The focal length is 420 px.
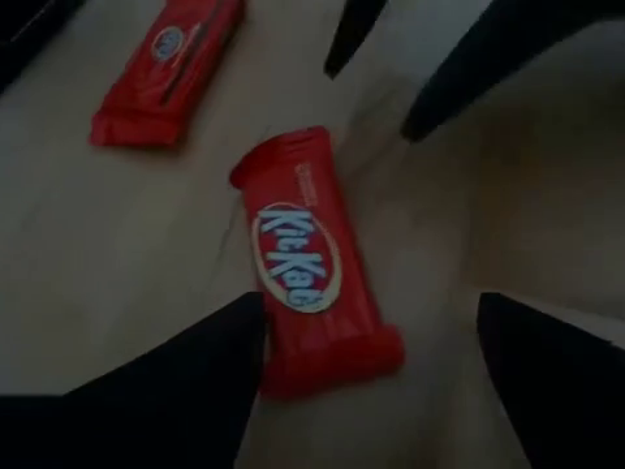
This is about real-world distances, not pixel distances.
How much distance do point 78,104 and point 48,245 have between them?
0.064m

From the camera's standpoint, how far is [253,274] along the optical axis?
0.418 feet

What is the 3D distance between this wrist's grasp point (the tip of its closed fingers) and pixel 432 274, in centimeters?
2.3

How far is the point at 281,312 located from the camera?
11.4 centimetres

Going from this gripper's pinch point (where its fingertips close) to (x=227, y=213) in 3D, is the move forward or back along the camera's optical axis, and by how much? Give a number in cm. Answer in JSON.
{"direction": "forward", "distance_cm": 3.1}

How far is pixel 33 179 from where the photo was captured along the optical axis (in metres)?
0.156

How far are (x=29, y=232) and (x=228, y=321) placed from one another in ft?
0.319

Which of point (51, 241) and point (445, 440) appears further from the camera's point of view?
point (51, 241)

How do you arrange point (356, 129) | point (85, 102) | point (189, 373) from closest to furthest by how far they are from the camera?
point (189, 373) → point (356, 129) → point (85, 102)

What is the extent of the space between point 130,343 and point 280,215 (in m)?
0.055

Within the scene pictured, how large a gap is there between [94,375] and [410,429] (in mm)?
85

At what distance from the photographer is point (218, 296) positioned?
0.410ft

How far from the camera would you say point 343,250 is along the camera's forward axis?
0.393 feet

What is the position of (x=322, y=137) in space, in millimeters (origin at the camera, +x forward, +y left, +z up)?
(140, -3, 32)

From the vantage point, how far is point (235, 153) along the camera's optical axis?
0.151 m

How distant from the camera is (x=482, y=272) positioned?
0.119 metres

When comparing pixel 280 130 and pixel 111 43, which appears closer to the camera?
pixel 280 130

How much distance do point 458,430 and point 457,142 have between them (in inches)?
3.60

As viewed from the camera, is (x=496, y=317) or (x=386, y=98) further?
(x=386, y=98)

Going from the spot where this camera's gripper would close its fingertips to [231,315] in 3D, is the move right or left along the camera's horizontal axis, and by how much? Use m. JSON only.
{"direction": "left", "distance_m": 0.034}

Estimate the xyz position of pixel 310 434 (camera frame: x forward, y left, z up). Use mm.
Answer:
(104, 0, -49)

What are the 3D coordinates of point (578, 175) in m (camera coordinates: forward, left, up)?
(0.131, -0.086, 0.019)

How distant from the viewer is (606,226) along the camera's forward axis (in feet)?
0.400

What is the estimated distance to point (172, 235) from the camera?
13.7cm

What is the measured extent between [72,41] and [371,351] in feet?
0.620

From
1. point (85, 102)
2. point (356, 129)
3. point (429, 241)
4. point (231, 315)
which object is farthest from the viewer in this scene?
point (85, 102)

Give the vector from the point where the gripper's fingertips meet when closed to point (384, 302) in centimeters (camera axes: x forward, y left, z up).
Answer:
(1.0, -0.3, 0.0)
